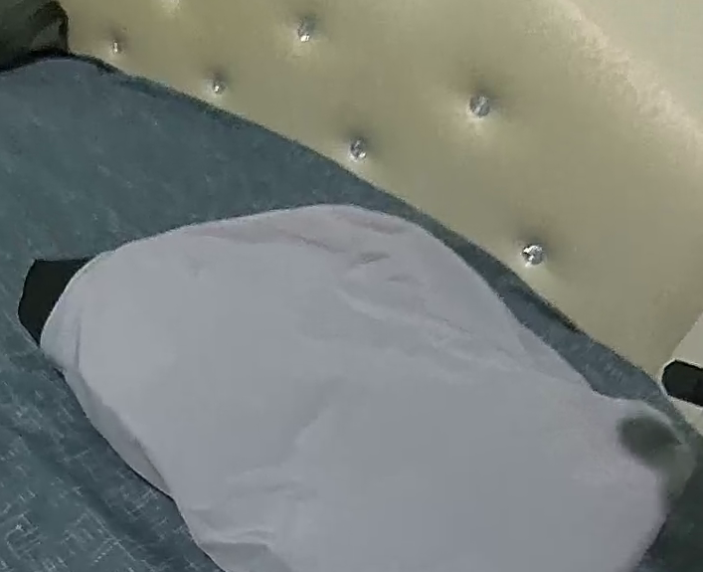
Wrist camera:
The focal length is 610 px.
The real-world distance between the spot at (153, 55) and the spot at (223, 100) is approximately 5.0 in.
In camera coordinates, the spot at (161, 239) has a depth of 14.5 in.
The distance from the spot at (161, 239) to the spot at (276, 153) is 11.1 in.
